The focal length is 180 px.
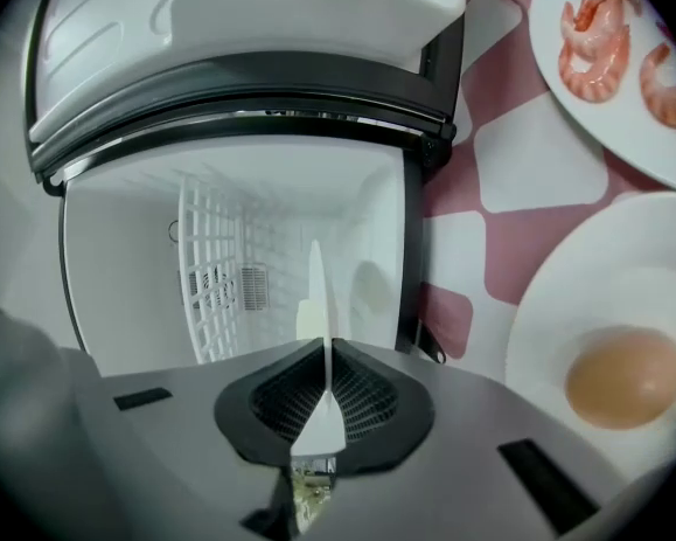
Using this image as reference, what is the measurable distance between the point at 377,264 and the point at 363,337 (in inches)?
4.10

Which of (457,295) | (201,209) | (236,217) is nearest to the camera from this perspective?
(457,295)

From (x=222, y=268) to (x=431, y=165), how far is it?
12.14 inches

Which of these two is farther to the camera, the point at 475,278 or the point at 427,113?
the point at 475,278

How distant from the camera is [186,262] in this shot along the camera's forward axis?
0.15m

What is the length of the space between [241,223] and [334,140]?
10.34 inches

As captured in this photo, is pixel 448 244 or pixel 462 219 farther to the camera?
pixel 448 244

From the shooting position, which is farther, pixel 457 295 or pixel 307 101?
pixel 457 295

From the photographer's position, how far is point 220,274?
0.24 m

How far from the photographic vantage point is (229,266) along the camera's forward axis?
0.903 feet

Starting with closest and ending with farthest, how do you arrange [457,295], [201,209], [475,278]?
[475,278]
[457,295]
[201,209]

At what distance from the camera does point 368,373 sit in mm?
76

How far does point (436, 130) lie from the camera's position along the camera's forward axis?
102mm

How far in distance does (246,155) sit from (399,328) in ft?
0.73

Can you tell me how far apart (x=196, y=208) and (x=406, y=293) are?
249 millimetres

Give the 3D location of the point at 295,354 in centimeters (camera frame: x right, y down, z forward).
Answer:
(-2.2, 4.4, 8.7)

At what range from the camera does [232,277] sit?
11.59 inches

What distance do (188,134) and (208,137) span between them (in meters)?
0.02

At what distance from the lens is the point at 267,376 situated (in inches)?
2.55

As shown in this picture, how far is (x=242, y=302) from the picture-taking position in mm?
336

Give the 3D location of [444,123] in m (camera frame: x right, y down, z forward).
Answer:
(0.083, -0.110, 0.097)

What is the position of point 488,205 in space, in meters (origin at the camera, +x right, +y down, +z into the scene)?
(0.120, -0.049, 0.110)

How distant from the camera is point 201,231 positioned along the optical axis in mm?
181
